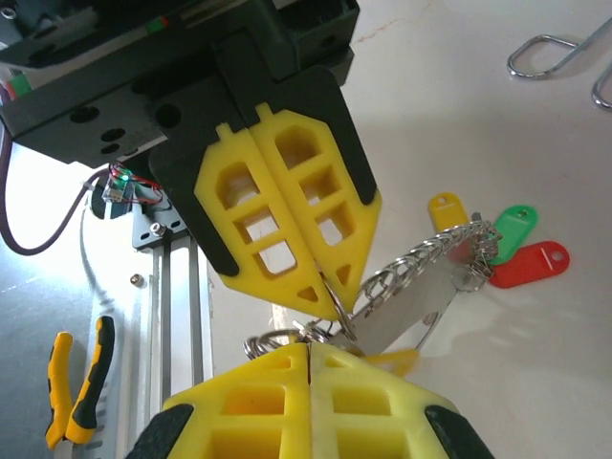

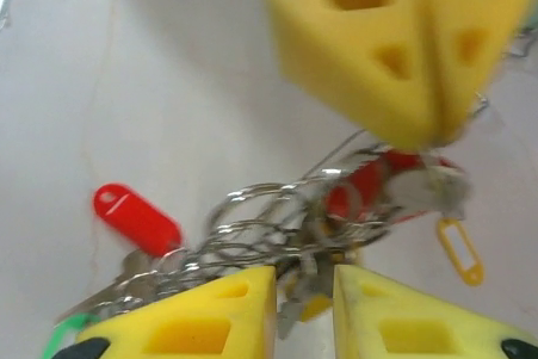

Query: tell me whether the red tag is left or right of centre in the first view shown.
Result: Right.
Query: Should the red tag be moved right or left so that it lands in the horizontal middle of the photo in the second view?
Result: Right.
